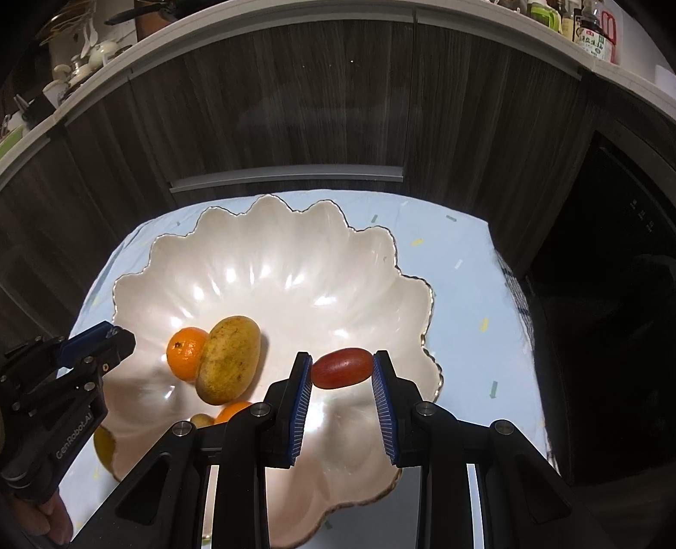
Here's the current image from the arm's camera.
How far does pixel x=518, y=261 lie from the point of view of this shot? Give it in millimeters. About 638 millimeters.
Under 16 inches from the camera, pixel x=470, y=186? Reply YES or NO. NO.
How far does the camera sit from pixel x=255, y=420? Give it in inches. About 2.7 inches.
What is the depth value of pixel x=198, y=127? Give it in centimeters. About 45.1 centimeters.
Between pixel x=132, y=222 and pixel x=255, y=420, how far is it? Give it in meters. About 0.911 meters.
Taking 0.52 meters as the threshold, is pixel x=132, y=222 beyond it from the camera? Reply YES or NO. YES.
